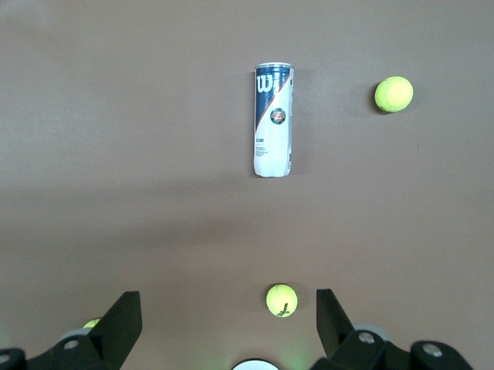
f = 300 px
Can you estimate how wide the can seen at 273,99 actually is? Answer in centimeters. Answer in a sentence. To fit around the can seen at 273,99, the fingers should spread 7.0 centimeters.
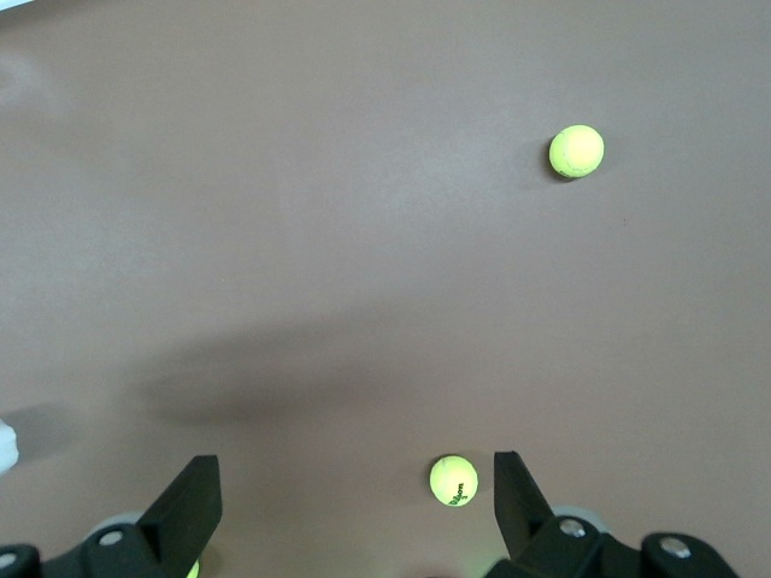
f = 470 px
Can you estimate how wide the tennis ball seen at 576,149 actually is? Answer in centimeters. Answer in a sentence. To fit around the tennis ball seen at 576,149, the fingers should spread 6.4 centimeters.
